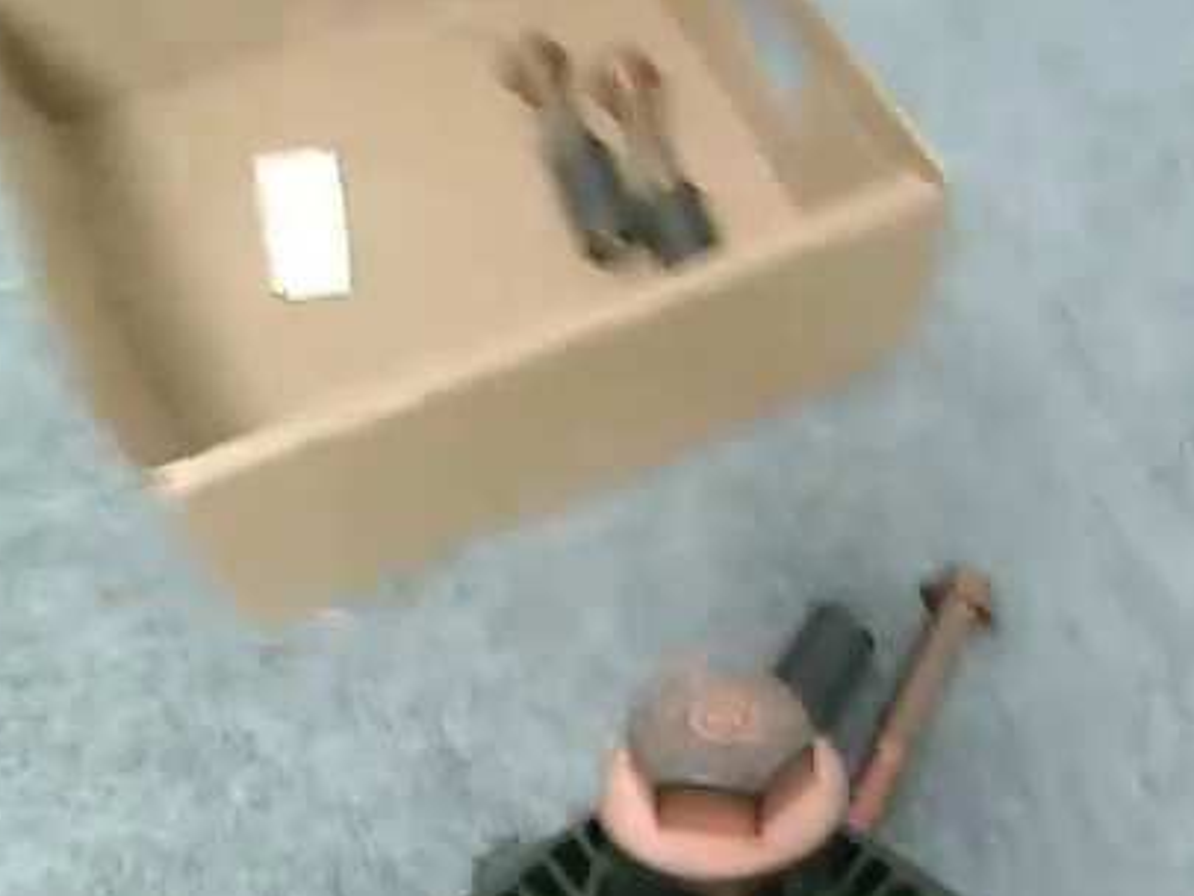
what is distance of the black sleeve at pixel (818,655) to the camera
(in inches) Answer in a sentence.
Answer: The camera is separated from the black sleeve at pixel (818,655) by 12.4 inches.
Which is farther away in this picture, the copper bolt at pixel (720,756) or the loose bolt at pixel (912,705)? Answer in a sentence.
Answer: Between the copper bolt at pixel (720,756) and the loose bolt at pixel (912,705), the more distant from the lens is the loose bolt.
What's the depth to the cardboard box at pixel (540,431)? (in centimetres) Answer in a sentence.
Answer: The camera sees the cardboard box at pixel (540,431) at a depth of 30.8 centimetres.
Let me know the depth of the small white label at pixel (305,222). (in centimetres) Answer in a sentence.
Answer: The small white label at pixel (305,222) has a depth from the camera of 37.2 centimetres.
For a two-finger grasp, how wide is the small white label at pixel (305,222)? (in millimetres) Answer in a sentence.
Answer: Edge to edge, the small white label at pixel (305,222) spans 24 millimetres.
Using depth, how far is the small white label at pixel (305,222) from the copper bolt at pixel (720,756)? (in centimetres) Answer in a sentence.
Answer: The estimated distance from the copper bolt at pixel (720,756) to the small white label at pixel (305,222) is 32.2 centimetres.
